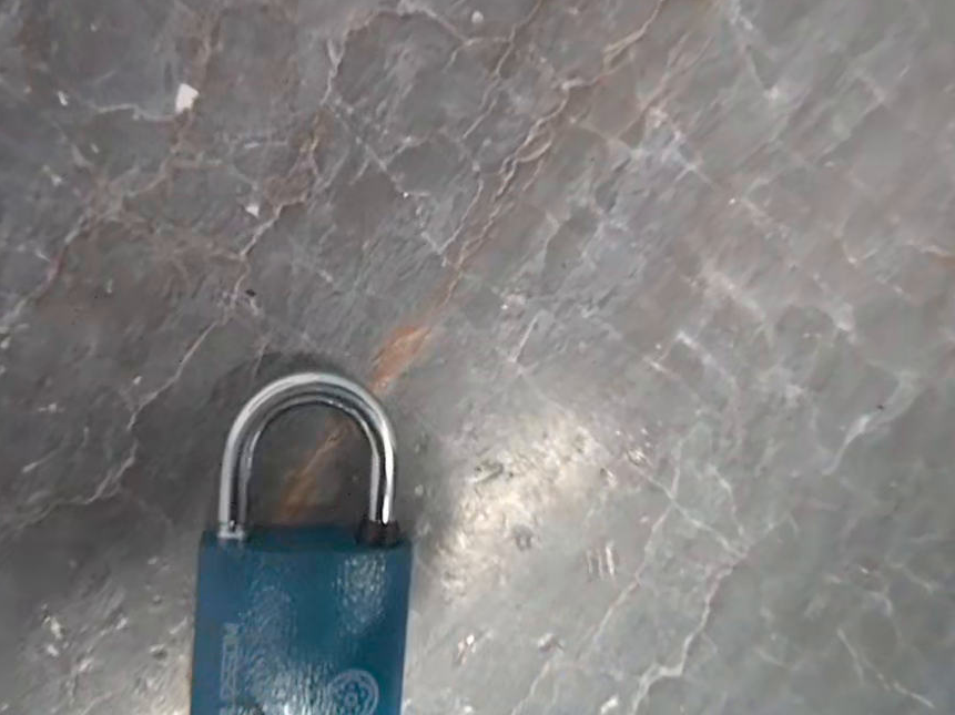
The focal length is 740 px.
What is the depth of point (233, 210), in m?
0.13
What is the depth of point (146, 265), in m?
0.13
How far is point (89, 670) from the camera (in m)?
0.14
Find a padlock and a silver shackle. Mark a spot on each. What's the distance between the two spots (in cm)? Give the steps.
Padlock: pixel (298, 615), depth ≈ 12.5 cm
Silver shackle: pixel (306, 389), depth ≈ 12.8 cm
Gap across the image ≈ 3.6 cm
Depth gap = 12.8 - 12.5 = 0.3 cm
Total distance = √(gap across the image² + depth gap²) = √(3.6² + 0.3²) = 3.6 cm
